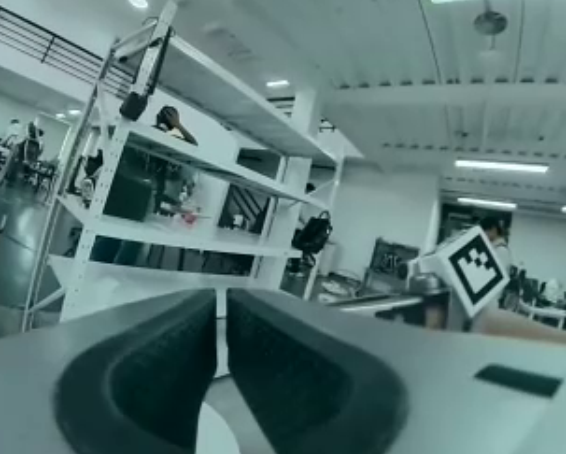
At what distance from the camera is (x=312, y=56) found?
102.32 inches

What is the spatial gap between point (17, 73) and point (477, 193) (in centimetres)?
1044.0

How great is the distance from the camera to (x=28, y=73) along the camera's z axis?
154.10 inches

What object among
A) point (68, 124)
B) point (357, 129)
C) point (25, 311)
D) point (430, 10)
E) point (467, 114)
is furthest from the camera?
point (68, 124)

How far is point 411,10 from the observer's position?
1.668m

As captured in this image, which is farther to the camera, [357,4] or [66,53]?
[66,53]

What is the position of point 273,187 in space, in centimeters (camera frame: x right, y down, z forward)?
(-5.5, -24.3, 177.4)

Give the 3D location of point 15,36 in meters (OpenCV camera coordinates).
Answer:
(-5.712, -3.843, 3.352)

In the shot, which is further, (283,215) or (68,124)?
(68,124)

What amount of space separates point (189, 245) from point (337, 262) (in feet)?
16.633

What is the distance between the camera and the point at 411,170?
5566mm

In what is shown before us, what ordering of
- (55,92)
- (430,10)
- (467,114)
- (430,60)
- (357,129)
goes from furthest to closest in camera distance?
(55,92) → (357,129) → (467,114) → (430,60) → (430,10)

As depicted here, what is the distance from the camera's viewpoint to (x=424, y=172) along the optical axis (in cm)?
546.0

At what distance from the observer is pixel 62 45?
426.3 cm

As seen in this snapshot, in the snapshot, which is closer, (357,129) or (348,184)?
(357,129)

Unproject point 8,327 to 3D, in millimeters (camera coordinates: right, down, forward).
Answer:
(-1471, 696, 1156)

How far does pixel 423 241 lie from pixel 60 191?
5772 millimetres

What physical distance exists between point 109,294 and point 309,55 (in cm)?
275.1

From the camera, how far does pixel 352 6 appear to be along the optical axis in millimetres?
1755

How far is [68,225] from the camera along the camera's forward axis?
9.431 ft

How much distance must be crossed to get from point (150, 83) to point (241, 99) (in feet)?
2.297

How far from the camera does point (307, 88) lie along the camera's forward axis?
2.842 m

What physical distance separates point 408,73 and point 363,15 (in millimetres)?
936
